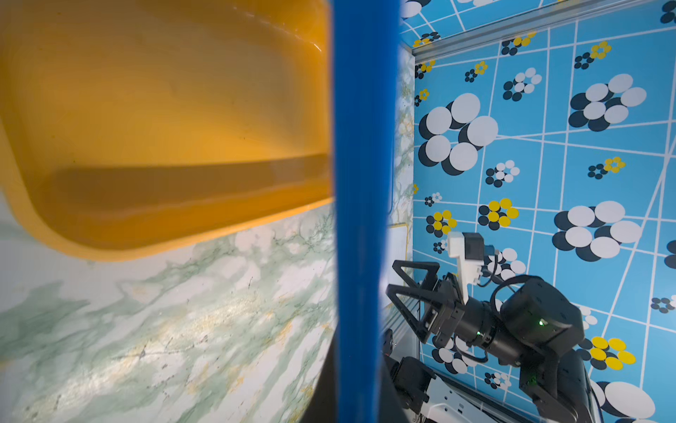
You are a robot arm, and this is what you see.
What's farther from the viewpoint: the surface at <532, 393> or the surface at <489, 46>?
The surface at <489, 46>

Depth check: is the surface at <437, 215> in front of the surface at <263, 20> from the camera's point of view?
No

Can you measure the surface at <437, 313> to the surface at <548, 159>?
0.523 m

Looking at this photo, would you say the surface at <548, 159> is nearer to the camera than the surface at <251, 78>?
No

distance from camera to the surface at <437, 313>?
0.315 m

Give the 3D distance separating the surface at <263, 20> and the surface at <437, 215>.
0.676 m

